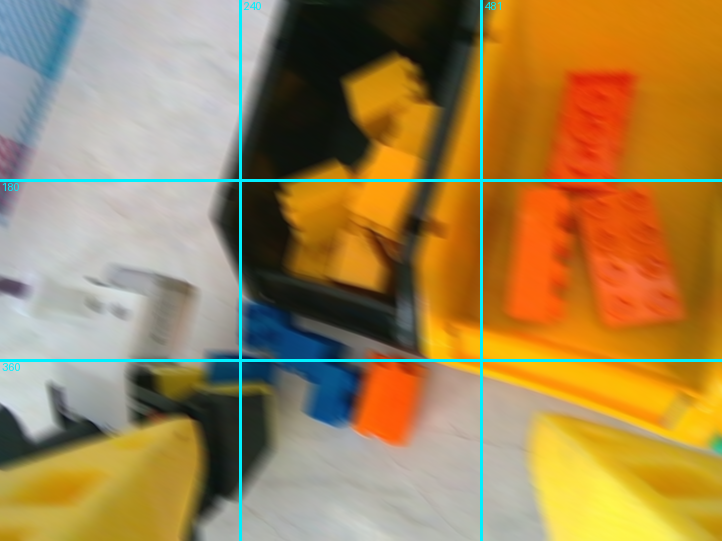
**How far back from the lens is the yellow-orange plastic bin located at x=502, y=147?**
22.4 cm.

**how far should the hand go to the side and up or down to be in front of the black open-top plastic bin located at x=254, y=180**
6.0 cm left / 0.8 cm up.

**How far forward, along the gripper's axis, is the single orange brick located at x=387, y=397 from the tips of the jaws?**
11.4 cm.

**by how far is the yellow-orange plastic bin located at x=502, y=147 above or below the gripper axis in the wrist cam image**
3.0 cm up.

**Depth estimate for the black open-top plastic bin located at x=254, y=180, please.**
25.2 cm.

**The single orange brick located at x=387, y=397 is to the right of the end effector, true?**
Yes.

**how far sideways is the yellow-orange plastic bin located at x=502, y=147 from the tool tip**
7.2 cm right.

